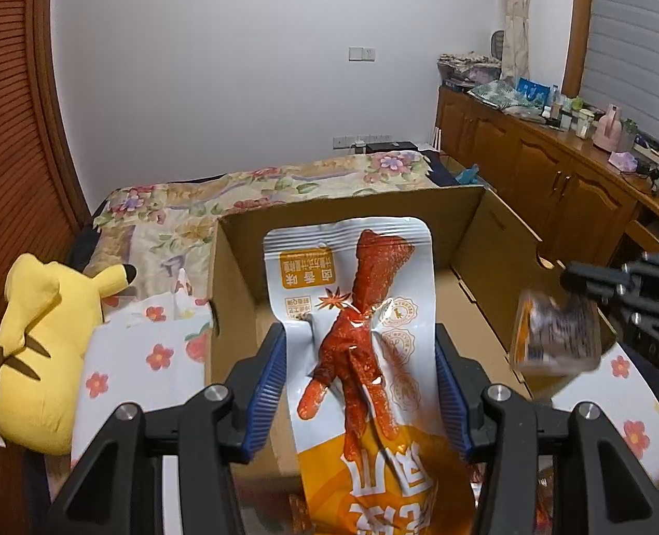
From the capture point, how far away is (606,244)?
94.3cm

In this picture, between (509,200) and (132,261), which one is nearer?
(132,261)

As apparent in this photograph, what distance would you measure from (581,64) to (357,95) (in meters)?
1.436

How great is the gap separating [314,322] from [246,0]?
1.919 metres

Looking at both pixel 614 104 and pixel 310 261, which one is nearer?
pixel 310 261

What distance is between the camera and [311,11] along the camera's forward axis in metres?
1.384

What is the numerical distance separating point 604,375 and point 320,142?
201.1 cm

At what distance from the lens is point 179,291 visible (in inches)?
26.52

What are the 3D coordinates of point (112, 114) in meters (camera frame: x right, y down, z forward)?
(-1.356, -0.895, 1.449)

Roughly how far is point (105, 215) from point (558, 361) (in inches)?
51.97

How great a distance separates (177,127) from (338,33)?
1.118 metres

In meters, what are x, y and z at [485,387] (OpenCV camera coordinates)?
(0.042, 0.034, 0.077)

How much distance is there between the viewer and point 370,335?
0.114 meters

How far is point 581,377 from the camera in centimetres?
27.3

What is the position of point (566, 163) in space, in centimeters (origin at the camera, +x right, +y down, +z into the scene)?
(103.9, -45.0, 106.7)

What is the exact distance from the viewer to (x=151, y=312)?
682mm

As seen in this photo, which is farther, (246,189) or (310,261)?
(246,189)

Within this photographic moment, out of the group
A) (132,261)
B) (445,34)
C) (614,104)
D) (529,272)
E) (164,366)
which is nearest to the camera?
(529,272)

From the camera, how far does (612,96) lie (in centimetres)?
98.4

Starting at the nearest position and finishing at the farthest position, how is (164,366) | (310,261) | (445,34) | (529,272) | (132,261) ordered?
(310,261) → (529,272) → (164,366) → (132,261) → (445,34)

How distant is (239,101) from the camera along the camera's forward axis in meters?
1.665

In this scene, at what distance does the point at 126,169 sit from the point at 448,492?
7.374ft

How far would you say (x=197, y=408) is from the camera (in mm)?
72
